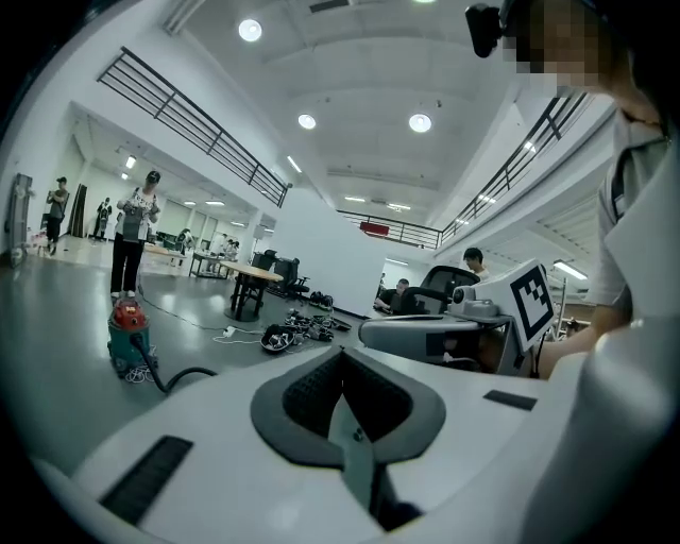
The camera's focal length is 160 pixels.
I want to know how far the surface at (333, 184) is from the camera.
8.35 m

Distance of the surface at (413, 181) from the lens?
6.18 m

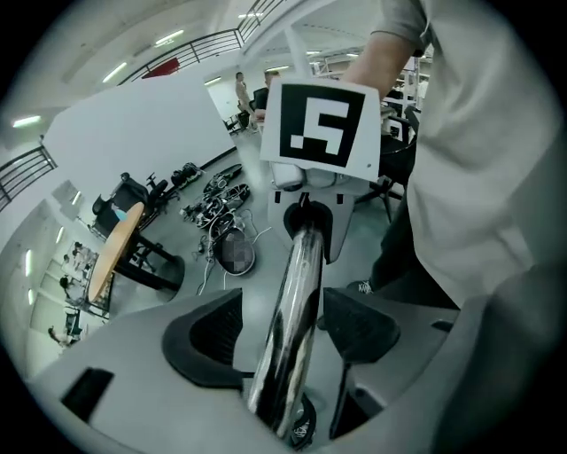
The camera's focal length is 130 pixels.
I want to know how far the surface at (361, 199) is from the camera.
1.05 m

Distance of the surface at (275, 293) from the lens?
0.91 m

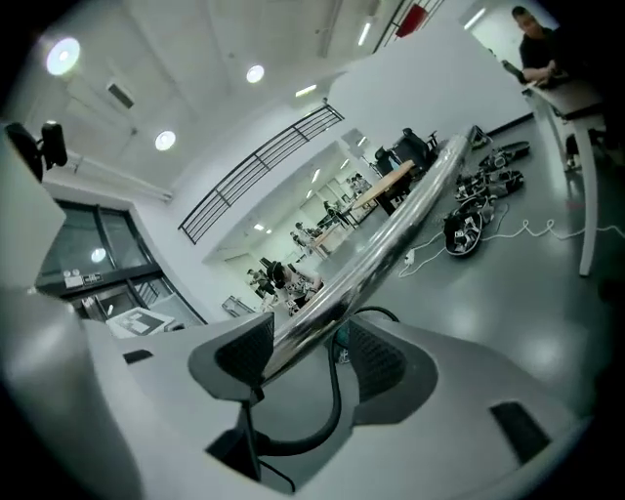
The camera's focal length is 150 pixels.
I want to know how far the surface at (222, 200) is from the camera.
3.83 m

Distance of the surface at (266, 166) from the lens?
3.90 m

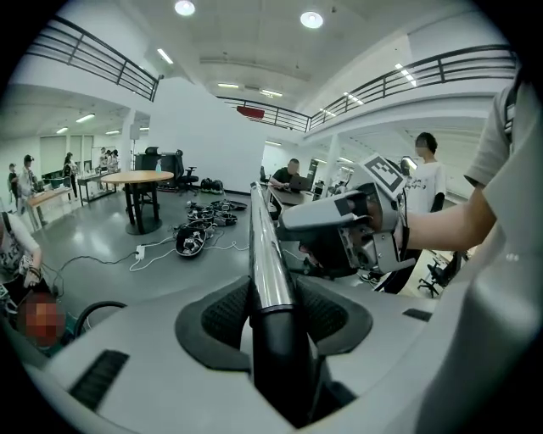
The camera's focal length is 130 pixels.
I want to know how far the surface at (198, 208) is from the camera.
2.32 m

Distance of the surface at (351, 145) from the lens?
3.77 m

